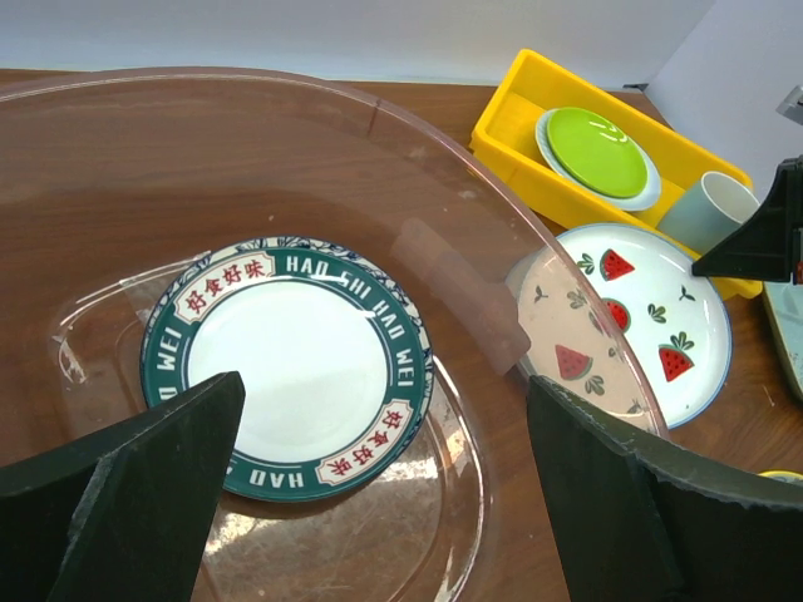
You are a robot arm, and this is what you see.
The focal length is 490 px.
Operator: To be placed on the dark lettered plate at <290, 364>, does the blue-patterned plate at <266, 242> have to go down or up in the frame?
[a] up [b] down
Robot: b
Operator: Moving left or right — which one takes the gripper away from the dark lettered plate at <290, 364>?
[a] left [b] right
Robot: b
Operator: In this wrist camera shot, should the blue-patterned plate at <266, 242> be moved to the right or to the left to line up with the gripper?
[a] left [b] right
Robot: b
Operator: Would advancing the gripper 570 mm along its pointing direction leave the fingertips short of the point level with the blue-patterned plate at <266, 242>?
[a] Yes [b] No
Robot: b
